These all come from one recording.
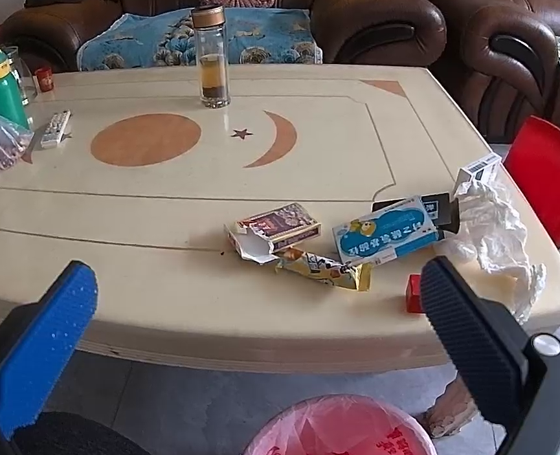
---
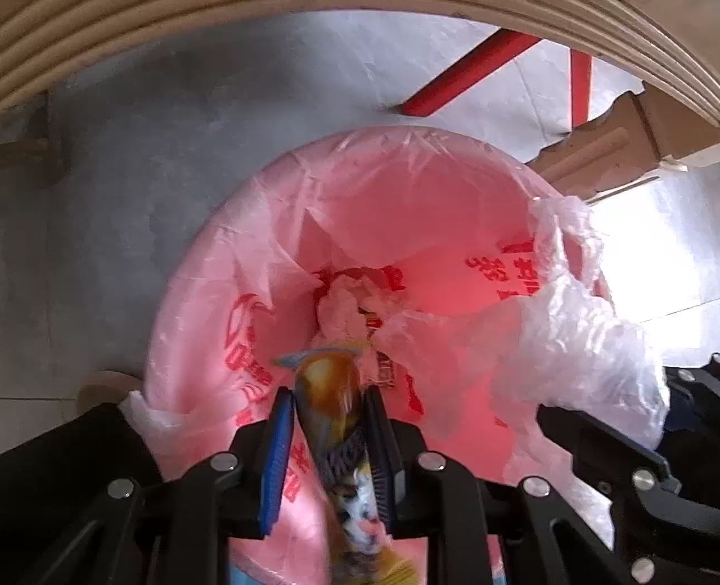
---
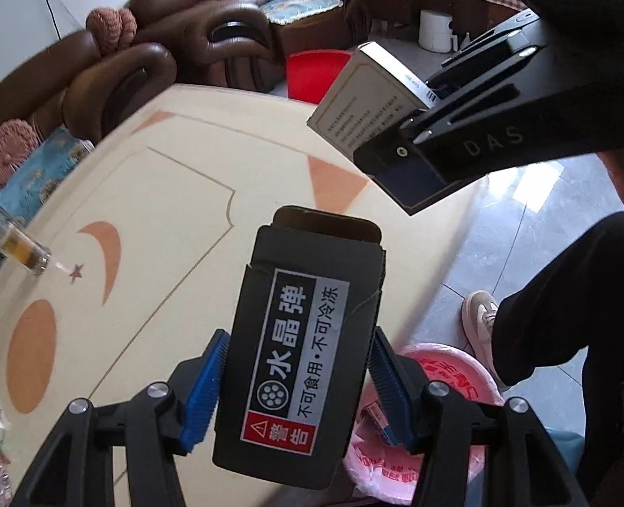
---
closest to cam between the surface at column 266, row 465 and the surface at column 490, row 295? the surface at column 266, row 465
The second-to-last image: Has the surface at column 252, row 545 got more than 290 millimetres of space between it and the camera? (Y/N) N
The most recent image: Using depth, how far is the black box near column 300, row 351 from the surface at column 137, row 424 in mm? 61 millimetres
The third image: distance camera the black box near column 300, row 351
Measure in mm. 100 millimetres
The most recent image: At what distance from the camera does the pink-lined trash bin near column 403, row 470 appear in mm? 403 millimetres
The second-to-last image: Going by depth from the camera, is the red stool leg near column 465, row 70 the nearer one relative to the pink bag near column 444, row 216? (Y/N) N
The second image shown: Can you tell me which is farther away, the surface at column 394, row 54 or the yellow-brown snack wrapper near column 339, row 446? the surface at column 394, row 54
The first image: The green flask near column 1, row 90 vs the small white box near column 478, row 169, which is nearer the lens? the small white box
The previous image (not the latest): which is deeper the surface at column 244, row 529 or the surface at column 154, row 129 the surface at column 154, row 129
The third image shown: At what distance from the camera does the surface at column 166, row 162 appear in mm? 435 millimetres
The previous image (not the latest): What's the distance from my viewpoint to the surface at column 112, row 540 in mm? 40 millimetres
